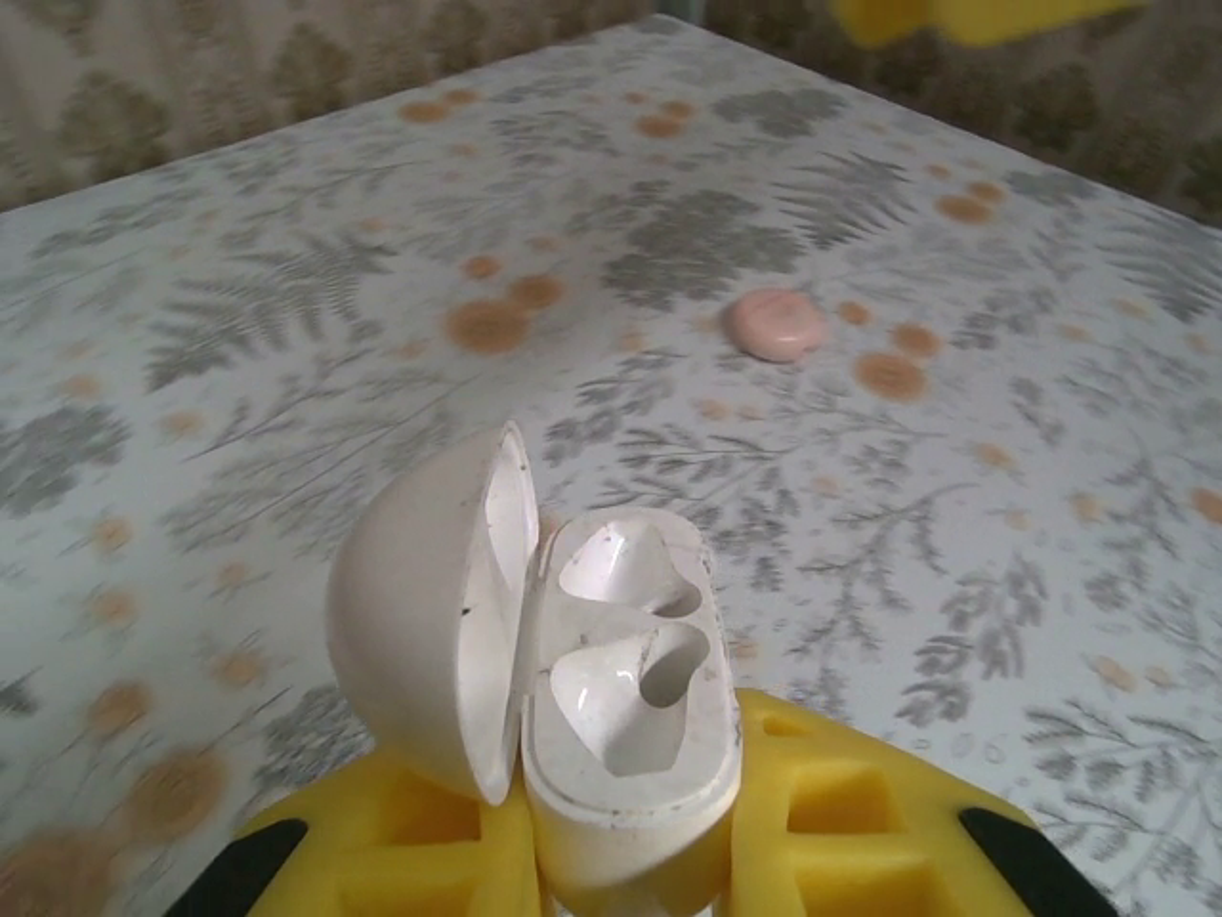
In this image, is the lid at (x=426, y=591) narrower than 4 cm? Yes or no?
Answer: yes
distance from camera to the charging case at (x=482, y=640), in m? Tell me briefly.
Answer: The charging case at (x=482, y=640) appears at a camera distance of 0.06 m.
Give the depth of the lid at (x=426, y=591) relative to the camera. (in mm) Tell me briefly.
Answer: In this image, the depth of the lid at (x=426, y=591) is roughly 61 mm.
